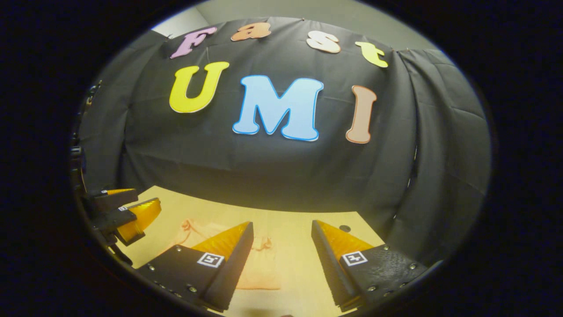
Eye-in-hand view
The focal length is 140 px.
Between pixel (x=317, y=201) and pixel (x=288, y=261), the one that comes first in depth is pixel (x=288, y=261).
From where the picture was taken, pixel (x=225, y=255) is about 3.0 inches away.
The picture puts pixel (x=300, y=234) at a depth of 17.5 inches.
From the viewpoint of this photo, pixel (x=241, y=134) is 20.6 inches away.
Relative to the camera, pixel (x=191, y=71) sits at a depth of 17.6 inches.
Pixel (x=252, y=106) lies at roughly 19.8 inches from the camera.
